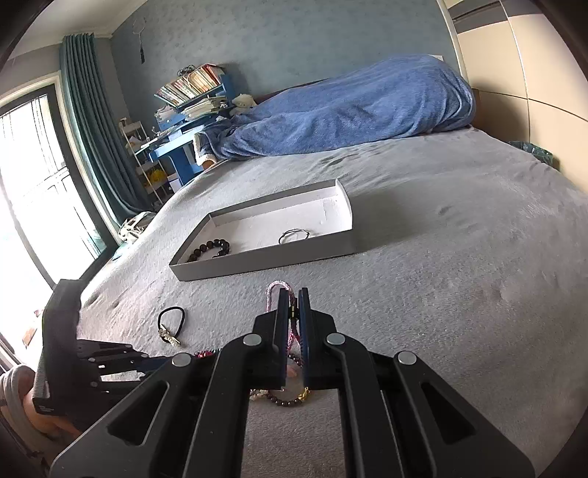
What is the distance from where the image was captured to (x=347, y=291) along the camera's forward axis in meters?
0.24

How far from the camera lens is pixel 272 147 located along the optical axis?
99.7cm

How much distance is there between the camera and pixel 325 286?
25.6 cm

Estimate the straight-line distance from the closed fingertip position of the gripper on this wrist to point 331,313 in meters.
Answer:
0.11

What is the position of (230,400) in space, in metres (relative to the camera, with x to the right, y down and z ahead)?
(-0.016, 0.042, 0.048)

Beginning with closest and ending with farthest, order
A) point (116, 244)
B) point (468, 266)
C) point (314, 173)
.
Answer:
point (468, 266), point (314, 173), point (116, 244)

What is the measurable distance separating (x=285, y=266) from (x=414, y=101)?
857 mm

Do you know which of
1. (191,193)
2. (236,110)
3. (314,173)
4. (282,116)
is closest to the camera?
(314,173)

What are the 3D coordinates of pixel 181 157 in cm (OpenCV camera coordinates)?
(-103.0, -78.4, 184.2)

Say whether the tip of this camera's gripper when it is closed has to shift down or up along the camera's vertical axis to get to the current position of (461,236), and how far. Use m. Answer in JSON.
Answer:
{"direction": "up", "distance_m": 0.043}

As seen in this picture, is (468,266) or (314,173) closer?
(468,266)

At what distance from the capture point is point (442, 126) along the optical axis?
2.241ft

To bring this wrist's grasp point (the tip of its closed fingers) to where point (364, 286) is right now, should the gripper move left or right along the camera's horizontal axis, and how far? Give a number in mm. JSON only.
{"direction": "right", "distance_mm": 79}

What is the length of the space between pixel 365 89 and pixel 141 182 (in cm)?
212.0

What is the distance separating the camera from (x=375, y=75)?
85.4 centimetres

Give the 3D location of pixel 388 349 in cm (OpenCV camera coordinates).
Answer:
(8.4, 9.3, 16.7)

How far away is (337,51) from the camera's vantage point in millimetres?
1244

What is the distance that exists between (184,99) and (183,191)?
4.139ft

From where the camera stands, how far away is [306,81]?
1.43 m

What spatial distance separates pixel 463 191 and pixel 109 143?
245.5 cm

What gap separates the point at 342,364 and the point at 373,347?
0.13m

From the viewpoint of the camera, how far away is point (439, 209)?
309 mm

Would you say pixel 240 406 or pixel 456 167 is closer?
pixel 240 406

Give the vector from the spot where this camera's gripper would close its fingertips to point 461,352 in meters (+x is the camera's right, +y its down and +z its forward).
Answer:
(0.142, 0.056, 0.004)

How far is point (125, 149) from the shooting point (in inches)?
64.46

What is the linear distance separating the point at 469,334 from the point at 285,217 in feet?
1.16

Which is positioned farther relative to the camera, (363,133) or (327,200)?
(363,133)
